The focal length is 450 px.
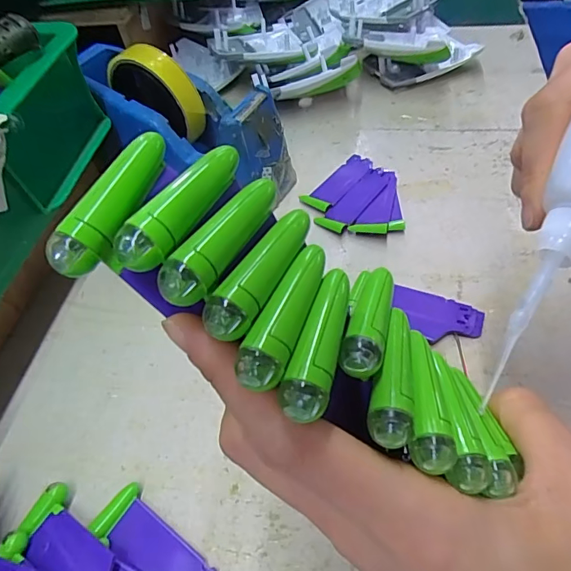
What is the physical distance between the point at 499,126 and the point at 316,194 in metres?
0.191

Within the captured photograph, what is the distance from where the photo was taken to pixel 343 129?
0.451m

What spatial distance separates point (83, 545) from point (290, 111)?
16.25 inches

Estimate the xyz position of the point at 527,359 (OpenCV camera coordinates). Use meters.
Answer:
(0.156, 0.048, 0.291)

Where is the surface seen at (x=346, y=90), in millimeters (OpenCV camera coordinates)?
(65, -208, 481)

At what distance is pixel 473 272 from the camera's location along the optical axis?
1.094 feet

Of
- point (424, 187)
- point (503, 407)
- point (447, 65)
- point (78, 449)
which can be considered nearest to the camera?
point (503, 407)

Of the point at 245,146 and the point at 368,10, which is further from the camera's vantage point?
the point at 368,10

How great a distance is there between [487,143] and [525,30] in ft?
0.698

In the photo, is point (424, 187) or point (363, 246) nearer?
point (363, 246)

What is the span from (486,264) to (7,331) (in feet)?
1.182

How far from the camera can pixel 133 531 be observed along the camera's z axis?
0.790 feet

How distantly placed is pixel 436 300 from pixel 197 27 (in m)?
0.414

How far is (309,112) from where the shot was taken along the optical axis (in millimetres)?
474

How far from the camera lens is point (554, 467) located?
0.427 feet

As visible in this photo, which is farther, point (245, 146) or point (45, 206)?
point (245, 146)

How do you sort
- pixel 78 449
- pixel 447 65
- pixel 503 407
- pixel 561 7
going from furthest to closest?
pixel 561 7, pixel 447 65, pixel 78 449, pixel 503 407

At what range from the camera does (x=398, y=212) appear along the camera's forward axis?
1.200 ft

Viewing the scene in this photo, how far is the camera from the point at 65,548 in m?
0.232

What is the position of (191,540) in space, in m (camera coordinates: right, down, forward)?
(-0.051, 0.139, 0.245)

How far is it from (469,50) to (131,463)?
0.505 metres

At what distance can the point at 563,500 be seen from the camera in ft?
0.408

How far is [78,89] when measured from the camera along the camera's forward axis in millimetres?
342
